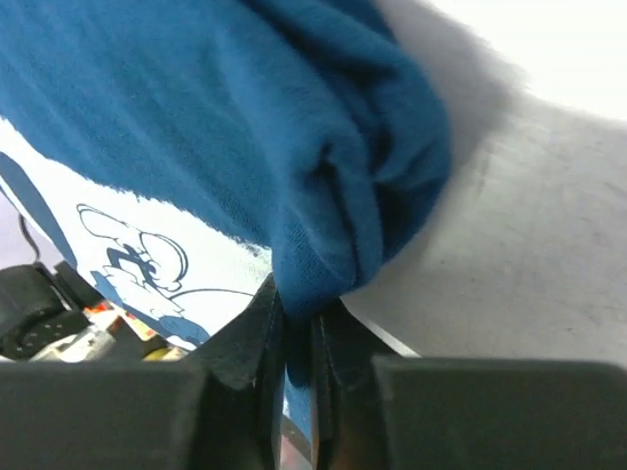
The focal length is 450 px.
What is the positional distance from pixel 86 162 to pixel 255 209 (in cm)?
7.4

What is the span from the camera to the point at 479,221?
9.2cm

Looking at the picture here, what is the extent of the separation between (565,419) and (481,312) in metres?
0.08

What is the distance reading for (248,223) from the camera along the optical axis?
128 mm

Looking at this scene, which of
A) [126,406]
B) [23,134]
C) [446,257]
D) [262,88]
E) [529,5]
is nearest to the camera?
[126,406]

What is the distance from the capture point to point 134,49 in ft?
0.35

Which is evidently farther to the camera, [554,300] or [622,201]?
[554,300]

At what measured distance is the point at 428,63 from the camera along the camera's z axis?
3.04 inches

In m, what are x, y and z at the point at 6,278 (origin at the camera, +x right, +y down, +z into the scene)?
(-0.307, 0.043, 0.442)

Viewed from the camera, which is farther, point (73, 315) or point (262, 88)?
point (73, 315)

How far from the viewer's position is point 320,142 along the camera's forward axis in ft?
0.28

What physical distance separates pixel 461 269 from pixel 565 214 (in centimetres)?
3.1

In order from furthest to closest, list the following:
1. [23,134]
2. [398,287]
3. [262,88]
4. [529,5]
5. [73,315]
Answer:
[73,315], [23,134], [398,287], [262,88], [529,5]

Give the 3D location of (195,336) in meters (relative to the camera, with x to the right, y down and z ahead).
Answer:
(-0.057, 0.049, 0.218)

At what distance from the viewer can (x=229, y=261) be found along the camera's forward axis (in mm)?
152

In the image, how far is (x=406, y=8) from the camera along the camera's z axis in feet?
0.24

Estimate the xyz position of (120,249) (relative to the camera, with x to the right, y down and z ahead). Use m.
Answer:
(-0.083, 0.007, 0.192)

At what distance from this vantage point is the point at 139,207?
15.8 cm

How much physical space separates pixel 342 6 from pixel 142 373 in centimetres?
7.2

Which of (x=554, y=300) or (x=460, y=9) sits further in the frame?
(x=554, y=300)

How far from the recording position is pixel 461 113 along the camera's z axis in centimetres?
7.9

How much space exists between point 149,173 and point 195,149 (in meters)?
0.03

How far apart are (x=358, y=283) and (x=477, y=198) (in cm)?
3.3
